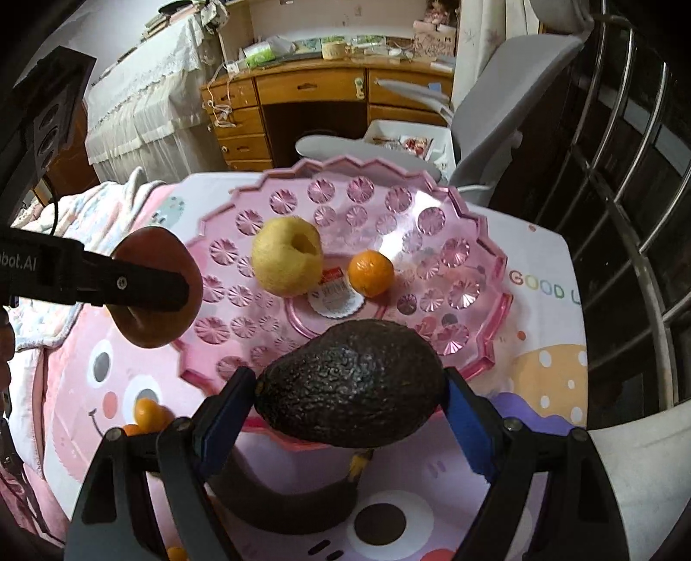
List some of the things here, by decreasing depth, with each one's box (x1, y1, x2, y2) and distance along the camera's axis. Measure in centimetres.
- wooden desk: [201, 57, 453, 171], 82.1 cm
- white plastic storage bin: [363, 120, 456, 183], 68.1 cm
- orange tangerine: [348, 250, 395, 298], 21.8 cm
- pink plastic fruit bowl: [176, 157, 512, 394], 21.1 cm
- yellow pear: [251, 217, 323, 297], 20.5 cm

